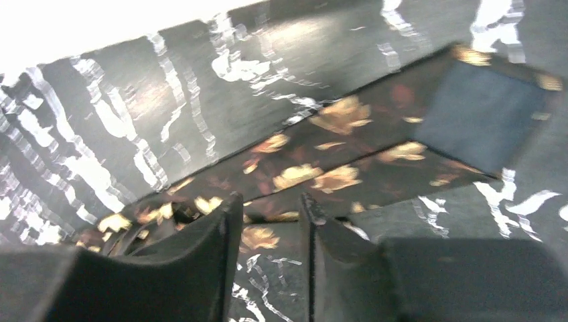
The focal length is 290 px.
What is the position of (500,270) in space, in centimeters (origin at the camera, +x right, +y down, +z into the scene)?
(2.4, 1.2, 3.2)

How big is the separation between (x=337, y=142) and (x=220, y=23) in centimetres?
9.8

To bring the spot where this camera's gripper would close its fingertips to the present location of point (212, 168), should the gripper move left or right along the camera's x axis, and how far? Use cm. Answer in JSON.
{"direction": "left", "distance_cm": 4.4}

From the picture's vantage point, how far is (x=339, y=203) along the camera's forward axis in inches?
7.82

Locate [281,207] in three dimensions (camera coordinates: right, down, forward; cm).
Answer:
(-0.2, 3.1, 20.8)

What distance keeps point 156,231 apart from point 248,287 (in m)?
0.094

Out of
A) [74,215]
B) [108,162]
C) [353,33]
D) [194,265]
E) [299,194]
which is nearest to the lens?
[194,265]

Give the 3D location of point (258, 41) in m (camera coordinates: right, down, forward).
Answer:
(-0.015, -0.069, 0.163)

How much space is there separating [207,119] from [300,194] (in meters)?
0.079

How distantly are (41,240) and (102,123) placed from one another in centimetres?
17.5

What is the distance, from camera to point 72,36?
182mm

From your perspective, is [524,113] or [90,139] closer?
[524,113]

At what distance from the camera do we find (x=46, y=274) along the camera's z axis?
1.36 inches

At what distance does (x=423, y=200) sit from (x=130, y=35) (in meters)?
0.211

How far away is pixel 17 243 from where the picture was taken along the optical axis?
0.299 metres

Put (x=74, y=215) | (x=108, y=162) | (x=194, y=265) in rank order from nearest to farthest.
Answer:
(x=194, y=265) → (x=108, y=162) → (x=74, y=215)

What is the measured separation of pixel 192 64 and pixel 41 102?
130 millimetres

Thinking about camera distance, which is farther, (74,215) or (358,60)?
(74,215)

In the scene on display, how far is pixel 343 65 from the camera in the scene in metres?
0.160

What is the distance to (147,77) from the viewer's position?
0.612 ft

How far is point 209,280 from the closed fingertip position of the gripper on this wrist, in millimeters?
58

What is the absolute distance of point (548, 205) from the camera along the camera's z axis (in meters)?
0.173

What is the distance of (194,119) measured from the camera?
0.193 metres

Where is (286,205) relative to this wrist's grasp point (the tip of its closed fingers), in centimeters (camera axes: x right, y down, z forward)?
(0.9, 1.2, 5.7)

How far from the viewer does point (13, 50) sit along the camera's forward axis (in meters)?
0.195

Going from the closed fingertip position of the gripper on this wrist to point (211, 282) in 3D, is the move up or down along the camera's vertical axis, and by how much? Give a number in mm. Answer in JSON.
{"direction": "down", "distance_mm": 23}
